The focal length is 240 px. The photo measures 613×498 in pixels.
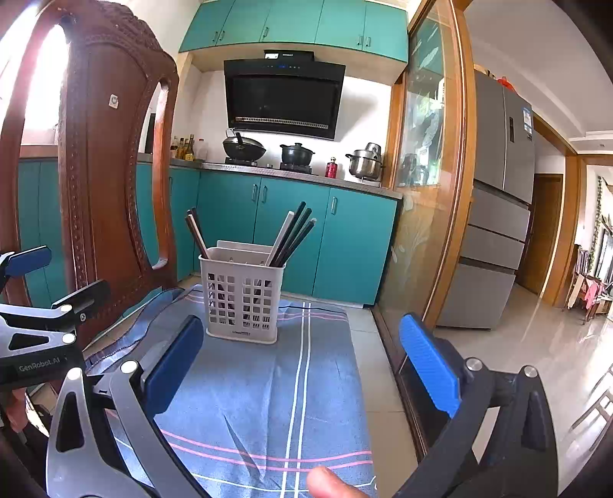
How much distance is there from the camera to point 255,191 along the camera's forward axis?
1.39 m

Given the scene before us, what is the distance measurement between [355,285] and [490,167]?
119.8cm

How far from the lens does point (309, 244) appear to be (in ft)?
4.74

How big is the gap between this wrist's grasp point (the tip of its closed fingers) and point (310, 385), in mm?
249

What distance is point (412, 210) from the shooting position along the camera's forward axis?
1.19 m

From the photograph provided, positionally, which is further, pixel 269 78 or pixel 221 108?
pixel 221 108

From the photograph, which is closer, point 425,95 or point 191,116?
point 425,95

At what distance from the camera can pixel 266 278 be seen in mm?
372

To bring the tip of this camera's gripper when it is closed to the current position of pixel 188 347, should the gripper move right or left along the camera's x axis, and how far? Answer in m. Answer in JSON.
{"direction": "left", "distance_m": 0.051}

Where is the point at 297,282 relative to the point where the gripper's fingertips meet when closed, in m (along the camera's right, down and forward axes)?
(-0.045, 0.182, 1.378)

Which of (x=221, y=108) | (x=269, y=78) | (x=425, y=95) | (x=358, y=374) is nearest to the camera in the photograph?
(x=358, y=374)

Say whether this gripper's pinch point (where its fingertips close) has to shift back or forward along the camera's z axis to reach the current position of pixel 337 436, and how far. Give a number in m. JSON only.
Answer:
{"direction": "forward", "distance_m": 0.088}

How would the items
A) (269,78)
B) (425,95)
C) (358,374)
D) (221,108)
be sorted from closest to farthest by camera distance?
(358,374) → (425,95) → (269,78) → (221,108)

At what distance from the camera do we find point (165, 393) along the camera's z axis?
62 mm

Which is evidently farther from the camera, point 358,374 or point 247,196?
point 247,196

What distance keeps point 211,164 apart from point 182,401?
1.39 meters

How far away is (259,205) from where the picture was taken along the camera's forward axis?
1405 millimetres

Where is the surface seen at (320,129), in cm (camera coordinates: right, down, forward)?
(13.2, -92.6, 167.5)

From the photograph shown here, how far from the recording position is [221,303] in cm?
38.8

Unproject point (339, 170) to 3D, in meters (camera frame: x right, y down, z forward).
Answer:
(0.280, -0.618, 1.794)

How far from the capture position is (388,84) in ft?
5.30

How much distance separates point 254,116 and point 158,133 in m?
1.48

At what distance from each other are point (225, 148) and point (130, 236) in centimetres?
138.6

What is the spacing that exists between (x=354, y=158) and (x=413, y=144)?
0.51 metres

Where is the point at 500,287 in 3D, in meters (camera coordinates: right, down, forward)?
(1.381, 0.280, 1.212)

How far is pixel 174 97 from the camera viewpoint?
40.8 centimetres

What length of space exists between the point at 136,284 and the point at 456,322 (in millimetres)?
1702
